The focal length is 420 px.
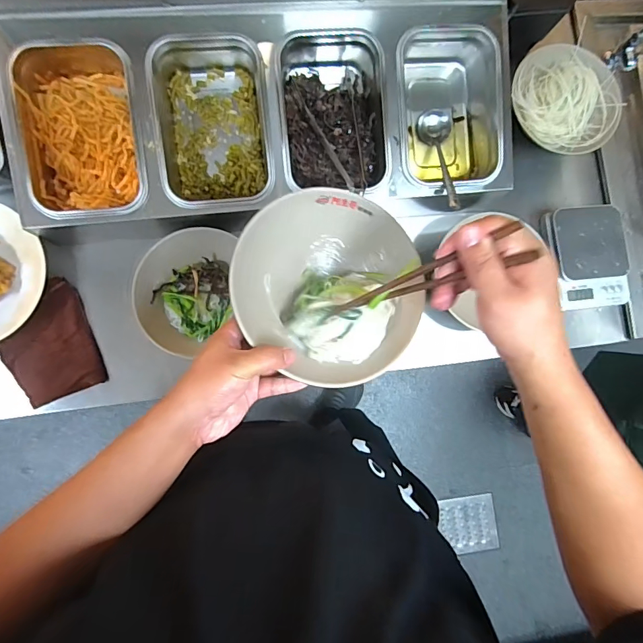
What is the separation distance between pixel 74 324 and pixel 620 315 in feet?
3.321

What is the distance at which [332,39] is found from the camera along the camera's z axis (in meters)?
0.646

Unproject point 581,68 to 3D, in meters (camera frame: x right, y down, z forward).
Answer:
(0.466, -0.454, 0.758)

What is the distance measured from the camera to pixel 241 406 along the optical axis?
43.3 centimetres

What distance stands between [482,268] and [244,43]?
20.20 inches

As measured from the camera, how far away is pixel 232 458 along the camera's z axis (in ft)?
1.439

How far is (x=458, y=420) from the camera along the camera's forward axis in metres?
1.610

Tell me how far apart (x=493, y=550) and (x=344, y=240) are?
162.0 cm

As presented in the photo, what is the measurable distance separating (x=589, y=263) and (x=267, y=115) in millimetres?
631

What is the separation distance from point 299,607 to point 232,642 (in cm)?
4.6

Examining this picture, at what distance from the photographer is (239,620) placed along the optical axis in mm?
259

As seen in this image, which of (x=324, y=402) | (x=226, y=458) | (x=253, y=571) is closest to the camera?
(x=253, y=571)

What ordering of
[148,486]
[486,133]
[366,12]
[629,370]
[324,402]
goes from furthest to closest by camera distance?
[324,402], [629,370], [486,133], [366,12], [148,486]

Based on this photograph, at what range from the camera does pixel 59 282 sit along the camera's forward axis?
712 millimetres

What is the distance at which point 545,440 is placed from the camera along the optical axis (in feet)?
1.209

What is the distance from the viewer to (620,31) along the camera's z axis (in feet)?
2.771

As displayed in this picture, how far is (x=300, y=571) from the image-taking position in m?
0.298

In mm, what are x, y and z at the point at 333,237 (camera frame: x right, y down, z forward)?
(14, -99, 497)

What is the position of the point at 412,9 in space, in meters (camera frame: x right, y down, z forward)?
(0.136, -0.464, 0.629)

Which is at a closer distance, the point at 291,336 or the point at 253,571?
the point at 253,571

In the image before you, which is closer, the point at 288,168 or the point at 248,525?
the point at 248,525

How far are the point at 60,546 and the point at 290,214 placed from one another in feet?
1.207
